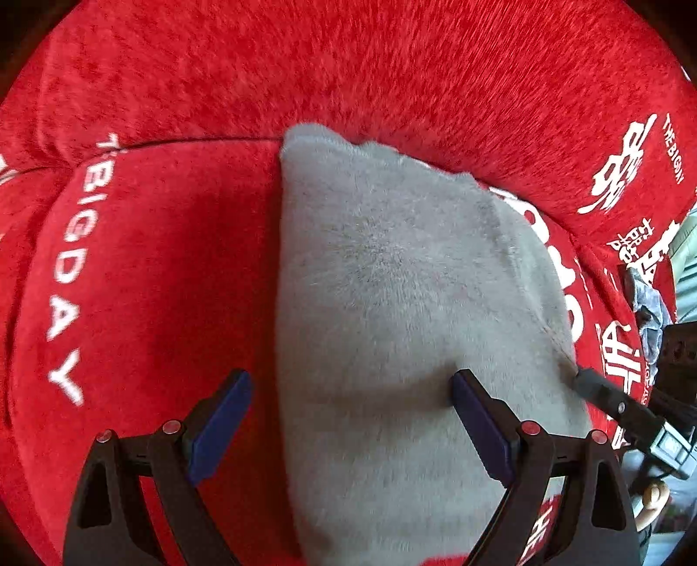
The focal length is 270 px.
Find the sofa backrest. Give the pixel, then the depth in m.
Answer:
[348, 78], 0.127 m

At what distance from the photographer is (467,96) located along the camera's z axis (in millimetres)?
138

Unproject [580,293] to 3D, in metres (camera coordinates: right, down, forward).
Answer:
(0.343, -0.005, 0.293)

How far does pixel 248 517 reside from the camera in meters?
0.097

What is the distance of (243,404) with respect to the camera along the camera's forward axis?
9.7cm

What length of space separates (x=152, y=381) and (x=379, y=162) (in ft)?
0.644

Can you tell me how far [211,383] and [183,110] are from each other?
7.04 inches

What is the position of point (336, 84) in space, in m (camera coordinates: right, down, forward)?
(-0.009, -0.134, 0.131)

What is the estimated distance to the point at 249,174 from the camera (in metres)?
0.169

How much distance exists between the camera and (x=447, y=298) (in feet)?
0.424

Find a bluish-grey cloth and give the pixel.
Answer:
[651, 313]

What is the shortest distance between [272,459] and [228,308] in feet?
0.276

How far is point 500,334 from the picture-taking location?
13.1 centimetres

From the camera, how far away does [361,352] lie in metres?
0.109

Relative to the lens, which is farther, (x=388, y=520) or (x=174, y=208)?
(x=174, y=208)

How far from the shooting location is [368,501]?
0.083 metres

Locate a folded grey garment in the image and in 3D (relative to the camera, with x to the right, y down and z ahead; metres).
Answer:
[392,313], at (0.018, 0.008, 0.117)

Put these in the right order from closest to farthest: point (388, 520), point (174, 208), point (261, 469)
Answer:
1. point (388, 520)
2. point (261, 469)
3. point (174, 208)

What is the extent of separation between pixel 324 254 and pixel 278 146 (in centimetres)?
11.9

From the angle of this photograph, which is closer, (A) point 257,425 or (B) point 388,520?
(B) point 388,520
